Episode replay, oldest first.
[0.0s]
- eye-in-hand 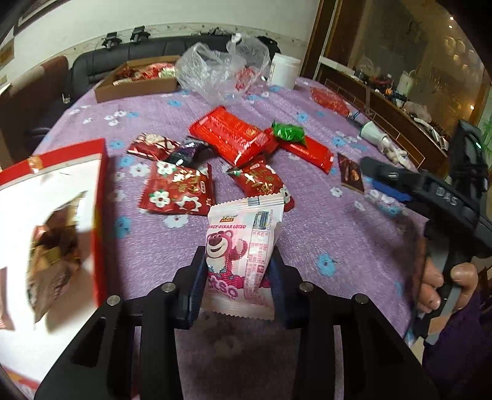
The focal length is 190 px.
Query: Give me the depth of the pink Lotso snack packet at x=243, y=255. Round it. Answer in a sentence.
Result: Measured from the camera, the pink Lotso snack packet at x=243, y=255 is 0.10 m away.
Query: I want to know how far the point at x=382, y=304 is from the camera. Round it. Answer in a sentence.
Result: From where the picture was taken, the point at x=382, y=304 is about 0.13 m away.
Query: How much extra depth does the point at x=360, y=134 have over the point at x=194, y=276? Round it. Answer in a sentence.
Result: From the viewpoint, the point at x=360, y=134 is farther than the point at x=194, y=276 by approximately 0.29 m.
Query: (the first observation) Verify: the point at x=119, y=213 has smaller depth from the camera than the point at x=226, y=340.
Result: No
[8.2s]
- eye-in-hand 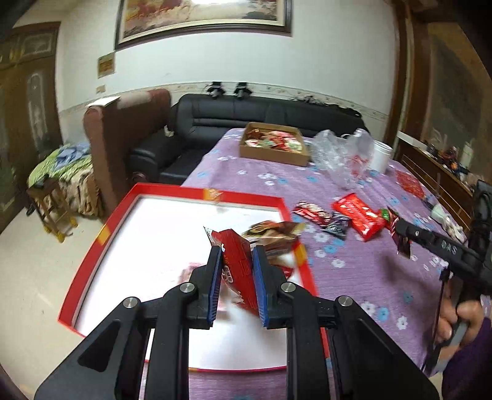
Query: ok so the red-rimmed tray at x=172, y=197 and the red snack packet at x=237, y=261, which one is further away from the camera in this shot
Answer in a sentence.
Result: Of the red-rimmed tray at x=172, y=197 and the red snack packet at x=237, y=261, the camera is farther from the red-rimmed tray.
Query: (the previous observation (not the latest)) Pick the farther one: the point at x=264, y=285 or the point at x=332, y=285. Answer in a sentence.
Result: Out of the point at x=264, y=285 and the point at x=332, y=285, the one further from the camera is the point at x=332, y=285.
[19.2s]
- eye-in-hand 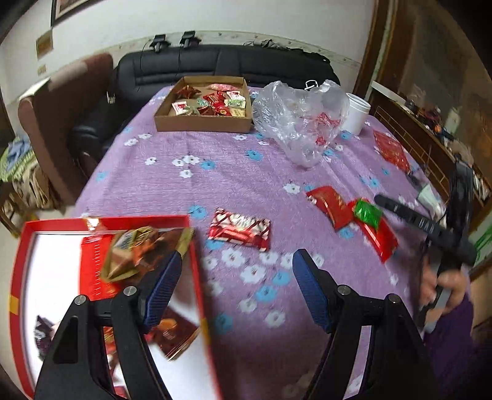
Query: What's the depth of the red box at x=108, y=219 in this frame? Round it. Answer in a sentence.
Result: From the lens, the red box at x=108, y=219 is about 0.18 m away.
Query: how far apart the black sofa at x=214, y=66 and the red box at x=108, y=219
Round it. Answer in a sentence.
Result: distance from the black sofa at x=214, y=66 to the red box at x=108, y=219 is roughly 1.36 m
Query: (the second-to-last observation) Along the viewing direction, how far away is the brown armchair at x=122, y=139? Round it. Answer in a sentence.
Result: The camera's distance to the brown armchair at x=122, y=139 comes out to 1.10 m.
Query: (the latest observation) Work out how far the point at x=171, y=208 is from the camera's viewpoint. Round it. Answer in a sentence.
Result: The point at x=171, y=208 lies at roughly 0.24 m from the camera.
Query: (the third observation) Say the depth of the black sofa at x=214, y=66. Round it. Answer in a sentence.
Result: The range from the camera to the black sofa at x=214, y=66 is 1.11 m.
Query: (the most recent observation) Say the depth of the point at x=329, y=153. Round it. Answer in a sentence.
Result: From the look of it, the point at x=329, y=153 is 0.36 m from the camera.
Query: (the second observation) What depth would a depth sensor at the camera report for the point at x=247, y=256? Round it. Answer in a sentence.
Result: The picture puts the point at x=247, y=256 at a depth of 0.12 m.
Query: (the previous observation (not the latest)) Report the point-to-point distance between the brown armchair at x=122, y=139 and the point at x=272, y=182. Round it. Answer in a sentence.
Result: The vector from the brown armchair at x=122, y=139 to the point at x=272, y=182 has a length of 1.18 m.
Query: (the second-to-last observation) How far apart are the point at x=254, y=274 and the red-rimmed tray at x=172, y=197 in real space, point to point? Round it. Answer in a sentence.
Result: The point at x=254, y=274 and the red-rimmed tray at x=172, y=197 are 0.25 m apart.
